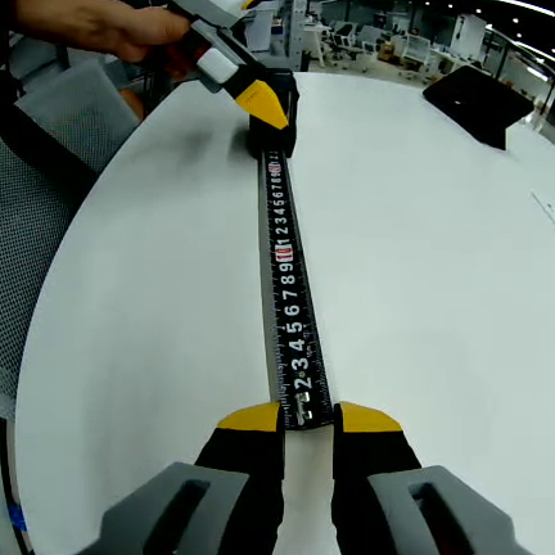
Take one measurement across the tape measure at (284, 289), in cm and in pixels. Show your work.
True span: about 2.4 cm
Edges: (267, 293), (309, 285)
Apparent span = sqrt((309 - 267)^2 + (293 - 285)^2) = 43 px
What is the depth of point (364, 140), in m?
0.29
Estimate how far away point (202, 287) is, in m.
0.16
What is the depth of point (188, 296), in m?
0.16
